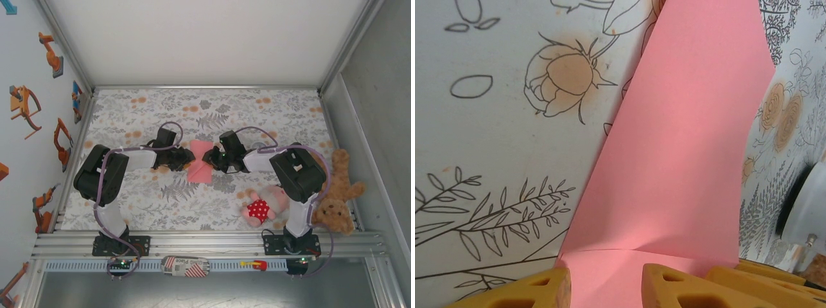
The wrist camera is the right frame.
What planar move lines the claw up with the sheet at (689, 143), no forward motion? Roughly is fine. Answer: right 3 cm; up 3 cm
Depth estimate for the sheet at (689, 143), please. Roughly is fine. Answer: 12 cm
